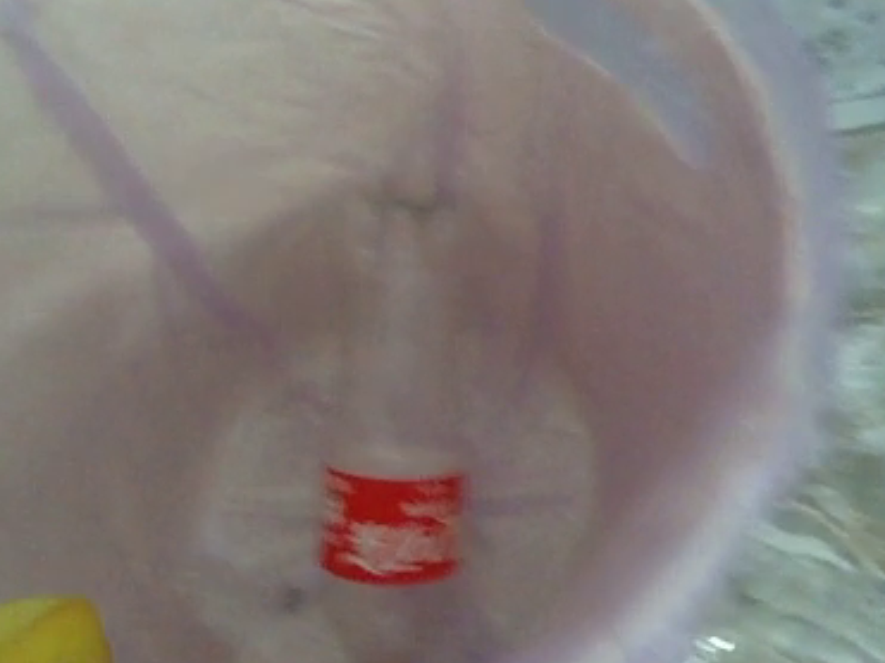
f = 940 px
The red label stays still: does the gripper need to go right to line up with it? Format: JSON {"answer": false}
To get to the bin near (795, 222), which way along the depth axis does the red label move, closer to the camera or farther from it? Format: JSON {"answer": "closer"}
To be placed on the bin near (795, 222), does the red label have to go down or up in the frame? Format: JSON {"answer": "up"}
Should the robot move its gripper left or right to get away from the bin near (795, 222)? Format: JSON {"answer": "left"}
